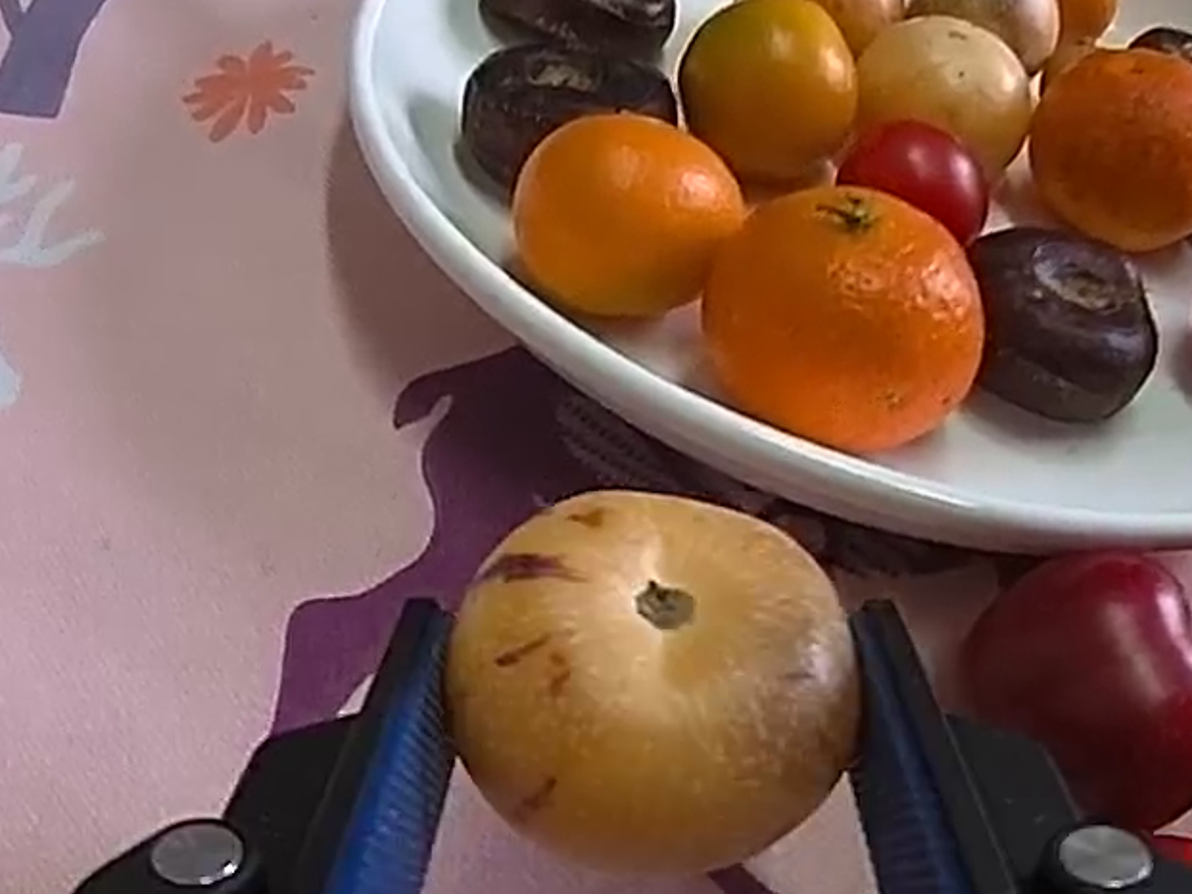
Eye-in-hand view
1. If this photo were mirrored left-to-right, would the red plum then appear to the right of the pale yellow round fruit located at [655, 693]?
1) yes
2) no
2)
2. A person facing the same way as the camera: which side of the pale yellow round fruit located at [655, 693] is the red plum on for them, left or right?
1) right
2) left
1)
